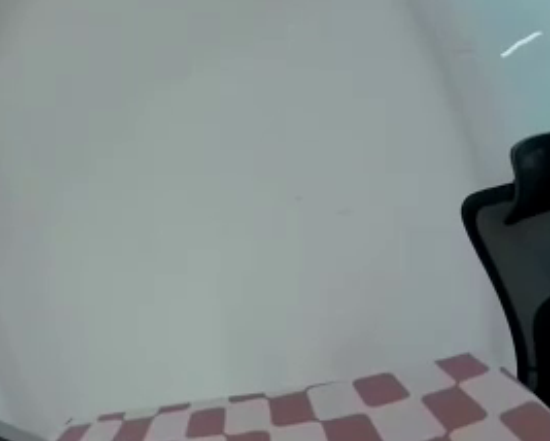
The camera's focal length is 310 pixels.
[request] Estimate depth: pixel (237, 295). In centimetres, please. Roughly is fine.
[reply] 107 centimetres
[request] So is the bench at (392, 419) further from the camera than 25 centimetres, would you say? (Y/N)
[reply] Y
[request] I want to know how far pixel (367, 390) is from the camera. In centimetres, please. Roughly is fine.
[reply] 47 centimetres
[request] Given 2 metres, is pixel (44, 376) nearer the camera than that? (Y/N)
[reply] Y
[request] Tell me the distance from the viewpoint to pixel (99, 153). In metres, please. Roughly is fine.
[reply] 1.02 metres
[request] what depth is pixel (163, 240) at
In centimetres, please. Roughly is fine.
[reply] 104 centimetres
